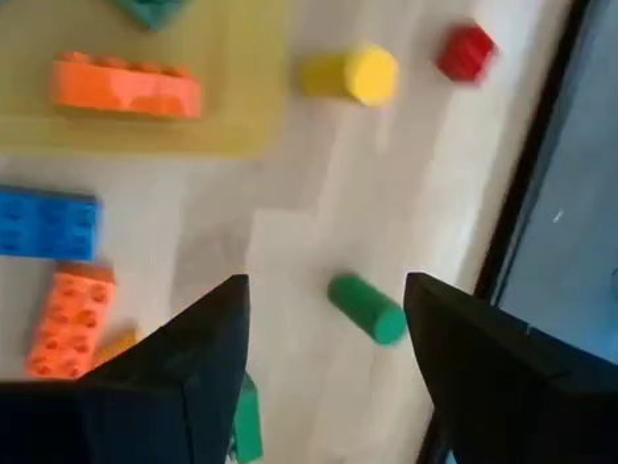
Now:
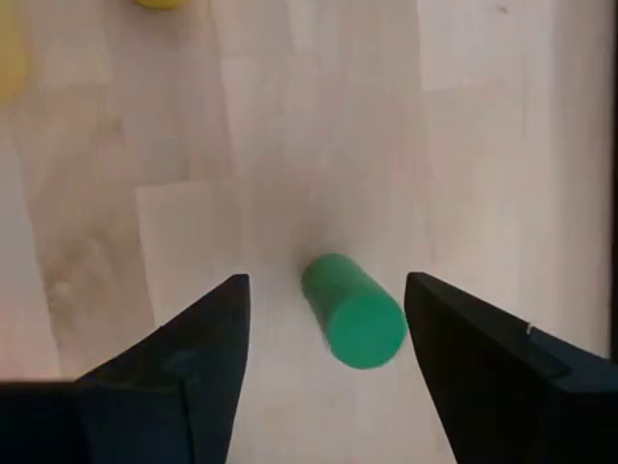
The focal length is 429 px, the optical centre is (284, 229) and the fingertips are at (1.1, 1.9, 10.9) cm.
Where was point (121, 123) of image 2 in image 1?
[262, 165]
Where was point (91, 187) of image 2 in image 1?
[229, 203]
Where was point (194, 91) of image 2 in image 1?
[312, 156]
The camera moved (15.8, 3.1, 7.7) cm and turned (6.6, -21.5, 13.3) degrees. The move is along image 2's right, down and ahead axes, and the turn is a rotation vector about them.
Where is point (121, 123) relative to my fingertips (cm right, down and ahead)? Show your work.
Match in image 1: (262, 165)
Lens distortion: small
Without the rotation = (262, 165) rotated by (-6.6, 21.5, -13.3) degrees = (417, 201)
Parallax in x = 417 − 121 = 296 px
Pixels from centre = 417 − 284 = 133 px
Depth = (focal length × move right − pixels from centre × move ahead) ÷ parallax = (429 × 15.8 − 133 × 7.7) ÷ 296 = (6778.2 − 1024.1) ÷ 296 = 5754.1 ÷ 296 = 19.4 cm
Right of the camera = (x − centre x) × depth ÷ focal length = (121 − 284) × 19.4 ÷ 429 = -7.4 cm
Down from the camera = (y − centre y) × depth ÷ focal length = (123 − 229) × 19.4 ÷ 429 = -4.8 cm
Offset = (right, down, depth) − fingertips = (-7.4, -4.8, 19.4) − (1.1, 1.9, 10.9) = (-8.5, -6.7, 8.5) cm
If I closed now, would that point be between the fingertips? no
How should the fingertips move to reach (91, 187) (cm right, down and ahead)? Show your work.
Match in image 1: (229, 203)
Lens distortion: small
Without the rotation = (229, 203) rotated by (-6.6, 21.5, -13.3) degrees = (392, 247)
Parallax in x = 392 − 91 = 301 px
Pixels from centre = 392 − 284 = 108 px
Depth = (focal length × move right − pixels from centre × move ahead) ÷ parallax = (429 × 15.8 − 108 × 7.7) ÷ 301 = (6778.2 − 831.6) ÷ 301 = 5946.6 ÷ 301 = 19.8 cm
Right of the camera = (x − centre x) × depth ÷ focal length = (91 − 284) × 19.8 ÷ 429 = -8.9 cm
Down from the camera = (y − centre y) × depth ÷ focal length = (187 − 229) × 19.8 ÷ 429 = -1.9 cm
Offset = (right, down, depth) − fingertips = (-8.9, -1.9, 19.8) − (1.1, 1.9, 10.9) = (-10.0, -3.8, 8.9) cm
If I closed now, would that point be between the fingertips? no
